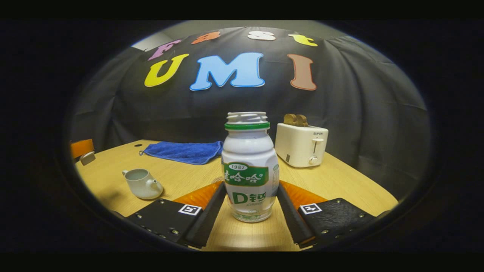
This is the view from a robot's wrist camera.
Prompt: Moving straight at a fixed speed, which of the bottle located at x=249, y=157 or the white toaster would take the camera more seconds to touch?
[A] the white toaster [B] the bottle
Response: [A]

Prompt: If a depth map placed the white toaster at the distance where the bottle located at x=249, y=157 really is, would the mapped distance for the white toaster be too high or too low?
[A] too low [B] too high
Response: [A]

